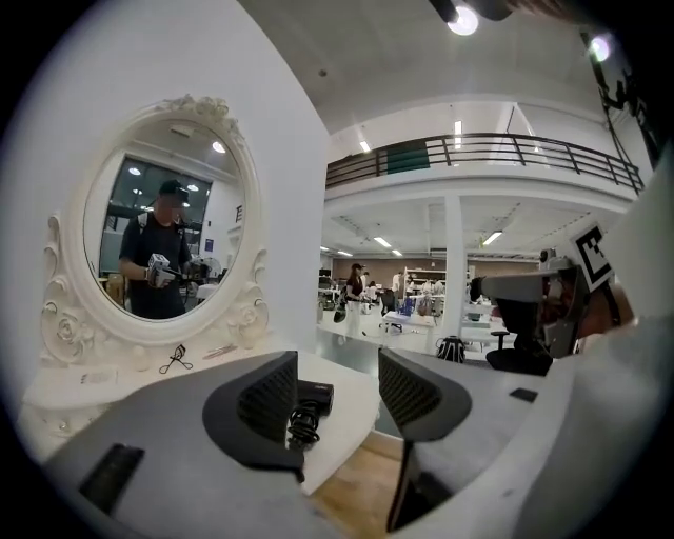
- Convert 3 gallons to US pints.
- 24 US pints (from US gallons)
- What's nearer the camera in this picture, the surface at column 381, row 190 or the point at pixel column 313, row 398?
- the point at pixel column 313, row 398
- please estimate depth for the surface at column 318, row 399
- 29.3 centimeters
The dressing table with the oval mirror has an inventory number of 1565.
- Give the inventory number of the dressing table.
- The dressing table's inventory number is 1565.
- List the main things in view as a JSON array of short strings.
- ["oval mirror with ornate white frame", "white dressing table", "eyelash curler", "black object with coiled cord", "gripper jaws", "balcony railing", "white pillar", "office chairs", "ceiling lights", "black and white square marker", "people"]
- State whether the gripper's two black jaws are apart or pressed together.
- The two black jaws are apart, with a clear gap between them.
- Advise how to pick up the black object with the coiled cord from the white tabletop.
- Grip it firmly by its solid body rather than by the cord, and make sure the cord doesn't snag as you lift.
